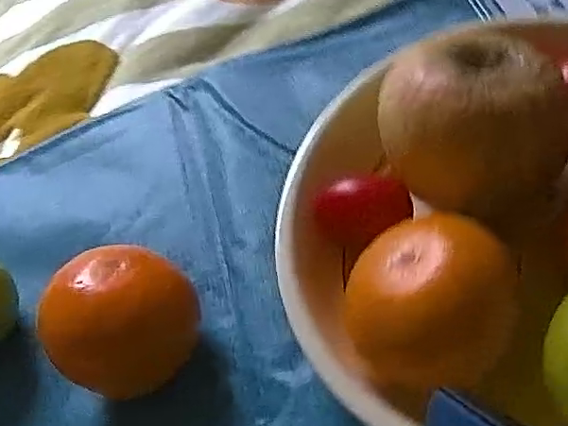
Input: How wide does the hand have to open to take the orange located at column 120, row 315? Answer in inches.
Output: 2.3
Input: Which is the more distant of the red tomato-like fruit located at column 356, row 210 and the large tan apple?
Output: red tomato-like fruit
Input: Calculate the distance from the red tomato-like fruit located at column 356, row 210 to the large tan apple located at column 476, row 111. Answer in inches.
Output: 2.3
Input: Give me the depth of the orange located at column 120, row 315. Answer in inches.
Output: 9.8
